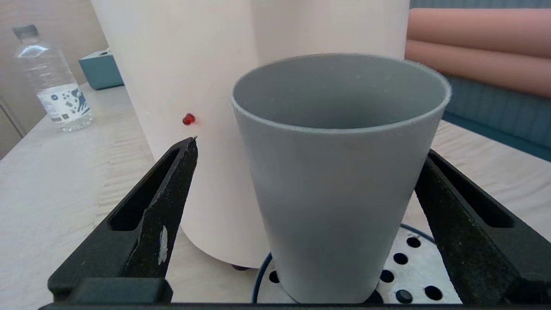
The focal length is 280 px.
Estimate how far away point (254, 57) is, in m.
0.133
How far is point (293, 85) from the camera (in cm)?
12.4
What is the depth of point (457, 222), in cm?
8.3
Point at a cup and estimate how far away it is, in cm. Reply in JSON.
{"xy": [339, 172], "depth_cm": 7.6}
